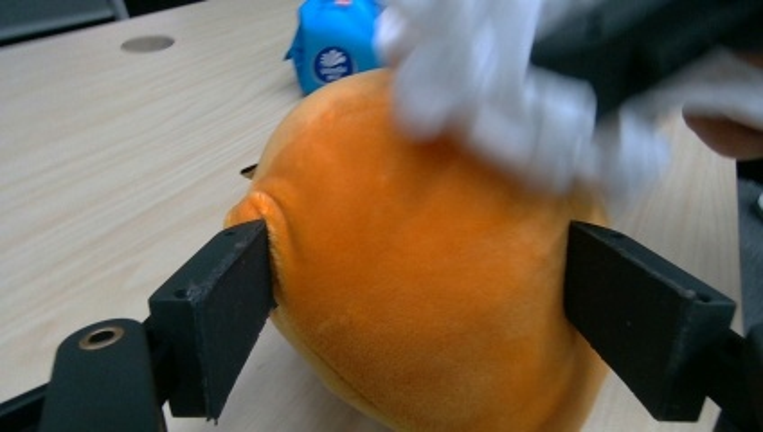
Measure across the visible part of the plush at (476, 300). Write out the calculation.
Real size ≈ 9.8 cm
Edge pixels: (257, 171), (602, 375)
Size in the image = √((602 - 257)² + (375 - 171)²) = 401 px
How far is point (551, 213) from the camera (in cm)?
8.5
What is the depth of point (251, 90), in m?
0.33
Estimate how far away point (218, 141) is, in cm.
27.5
